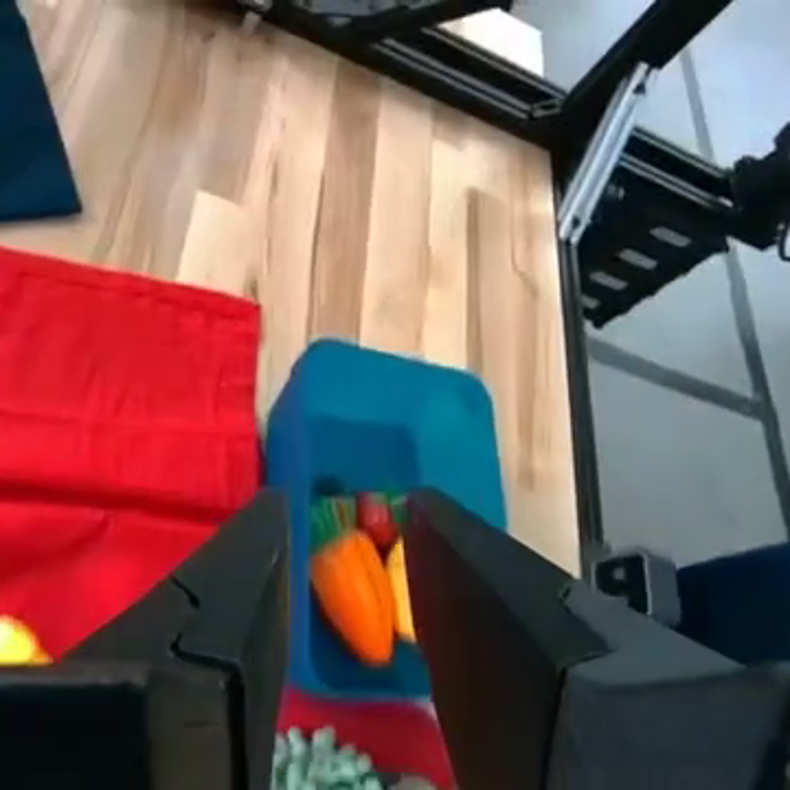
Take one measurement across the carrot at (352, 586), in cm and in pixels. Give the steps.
Actual span ≈ 9.2 cm
Opposite edges: (317, 505), (386, 664)
Span in the image = √((386 − 317)² + (664 − 505)²) = 173 px
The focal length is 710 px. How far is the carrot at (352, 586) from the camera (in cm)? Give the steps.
Depth = focal length × actual span / span in the image = 710 × 9.2 / 173 = 37.8 cm
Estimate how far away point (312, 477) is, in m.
0.440
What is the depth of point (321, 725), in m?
0.371
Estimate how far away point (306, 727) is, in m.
0.367
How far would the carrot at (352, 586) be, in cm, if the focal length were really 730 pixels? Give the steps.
Depth = focal length × actual span / span in the image = 730 × 9.2 / 173 = 38.8 cm
